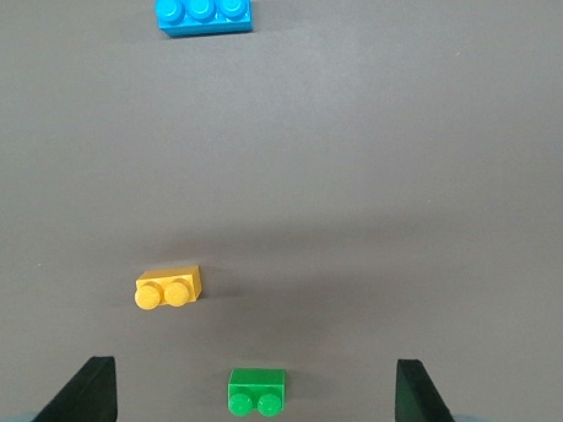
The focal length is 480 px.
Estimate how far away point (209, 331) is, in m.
0.56
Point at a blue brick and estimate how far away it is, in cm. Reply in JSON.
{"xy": [204, 11], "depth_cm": 47.1}
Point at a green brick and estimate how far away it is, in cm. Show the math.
Position in the image: (259, 391)
Endpoints: (227, 392), (285, 392)
Size in the image = 285 − 227 = 58 px
Physical size ≈ 6.4 cm
Distance from the camera = focal length × physical size / size in the image = 480 × 6.4 / 58 = 53.0 cm
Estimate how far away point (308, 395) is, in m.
0.57
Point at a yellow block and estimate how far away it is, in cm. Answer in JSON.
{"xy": [171, 288], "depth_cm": 50.0}
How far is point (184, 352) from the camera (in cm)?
56.4
